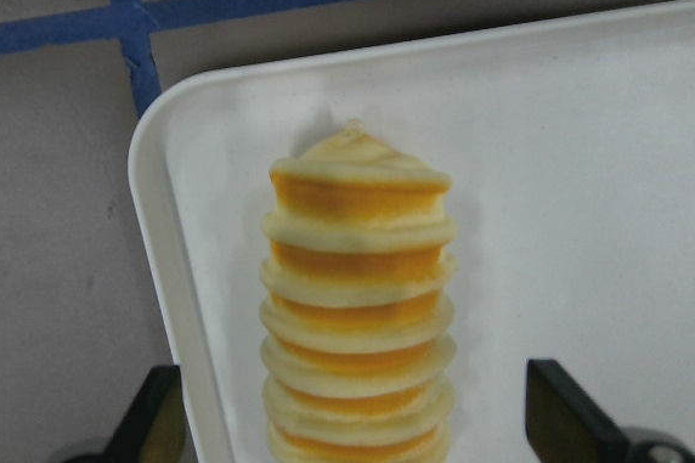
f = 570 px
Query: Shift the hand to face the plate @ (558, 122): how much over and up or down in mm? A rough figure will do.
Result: Right by 76 mm, up by 70 mm.
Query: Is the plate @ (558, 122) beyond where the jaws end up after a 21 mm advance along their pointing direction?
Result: Yep.
